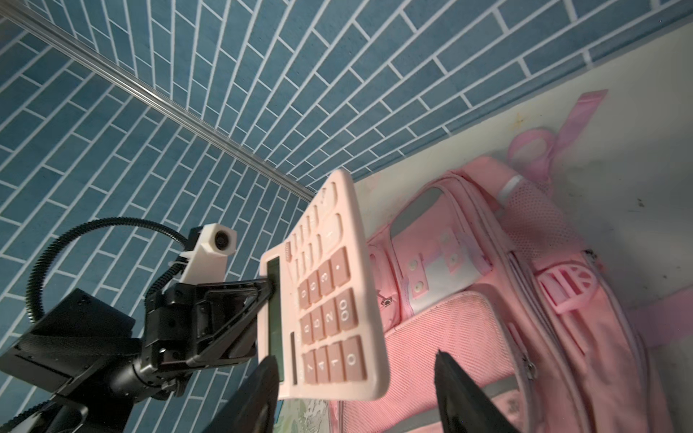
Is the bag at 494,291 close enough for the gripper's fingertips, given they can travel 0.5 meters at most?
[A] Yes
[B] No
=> A
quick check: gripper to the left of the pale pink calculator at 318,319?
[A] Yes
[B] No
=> B
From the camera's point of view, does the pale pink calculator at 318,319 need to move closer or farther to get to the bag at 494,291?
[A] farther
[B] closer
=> A
